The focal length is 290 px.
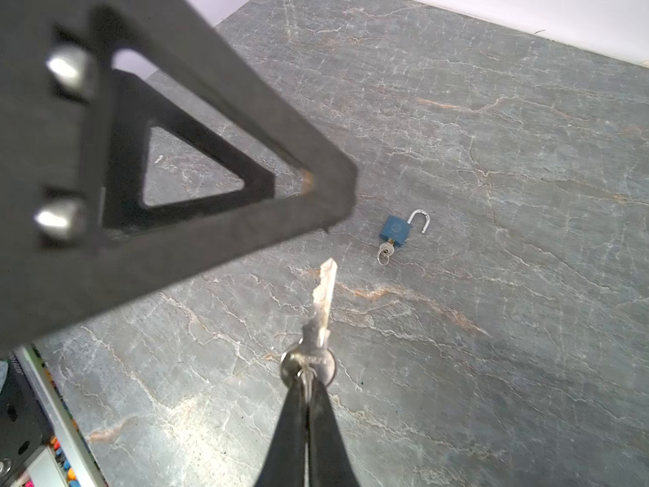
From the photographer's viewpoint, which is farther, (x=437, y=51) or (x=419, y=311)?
(x=437, y=51)

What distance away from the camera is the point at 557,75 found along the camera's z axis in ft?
1.29

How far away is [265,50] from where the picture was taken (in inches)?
18.53

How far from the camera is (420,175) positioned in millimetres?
345

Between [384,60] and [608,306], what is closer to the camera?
[608,306]

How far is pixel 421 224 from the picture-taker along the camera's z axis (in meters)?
0.32

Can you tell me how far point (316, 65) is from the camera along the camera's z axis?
0.44m

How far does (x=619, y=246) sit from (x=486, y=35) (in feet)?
1.07

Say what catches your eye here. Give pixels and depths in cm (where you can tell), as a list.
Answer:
- silver key [324, 293]
- small blue padlock [396, 230]: 30.6 cm

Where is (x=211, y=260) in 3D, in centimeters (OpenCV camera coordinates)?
(-2.4, 0.3, 6.0)

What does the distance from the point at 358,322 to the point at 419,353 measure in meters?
0.06

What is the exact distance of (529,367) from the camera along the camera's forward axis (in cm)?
25.8

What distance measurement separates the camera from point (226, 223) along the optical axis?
0.199 feet

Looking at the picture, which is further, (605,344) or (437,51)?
(437,51)

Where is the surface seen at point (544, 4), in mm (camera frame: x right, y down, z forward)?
(313, -322, 427)

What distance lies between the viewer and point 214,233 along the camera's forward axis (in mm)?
59

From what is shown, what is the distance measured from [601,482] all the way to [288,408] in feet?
0.92

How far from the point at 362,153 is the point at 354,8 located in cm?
30.9
